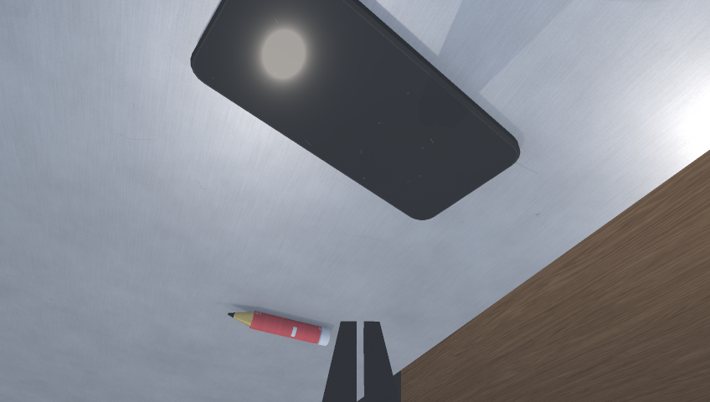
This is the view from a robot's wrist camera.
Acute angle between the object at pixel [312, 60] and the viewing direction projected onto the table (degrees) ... 55 degrees
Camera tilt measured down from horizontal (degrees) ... 44 degrees
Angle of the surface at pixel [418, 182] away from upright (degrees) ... 90 degrees
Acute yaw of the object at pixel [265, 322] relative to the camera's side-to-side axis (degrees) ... 19 degrees
